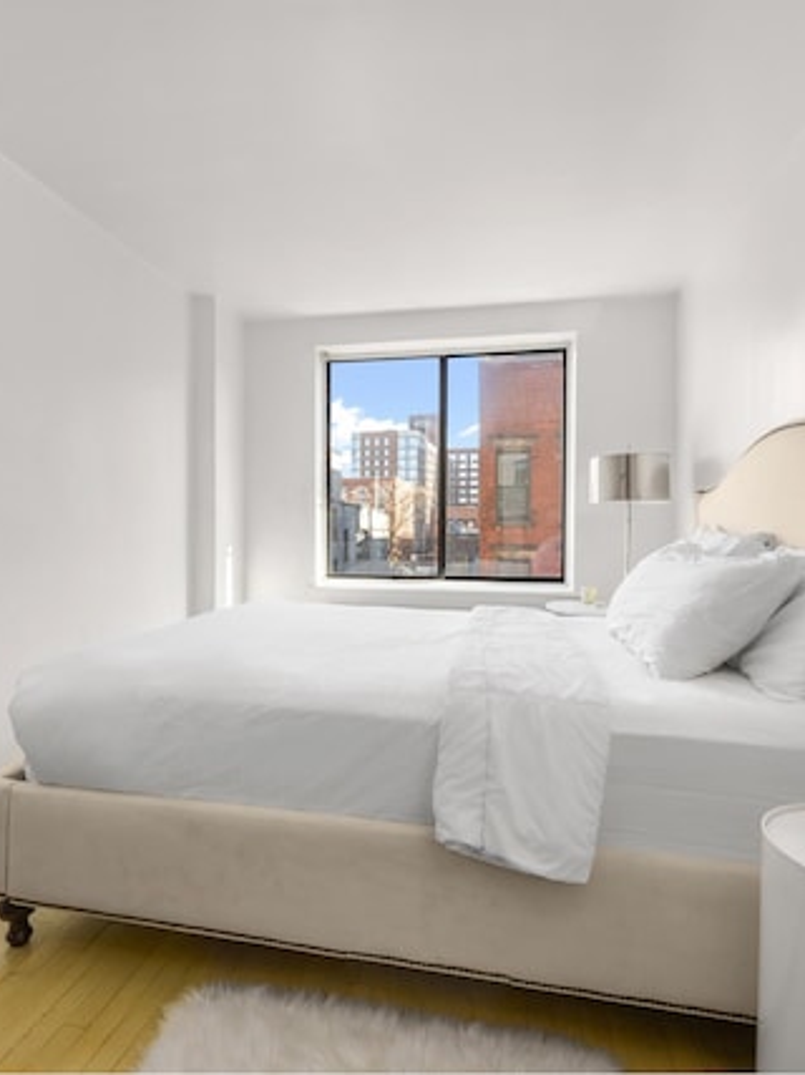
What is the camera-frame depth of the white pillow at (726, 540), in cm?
221.2
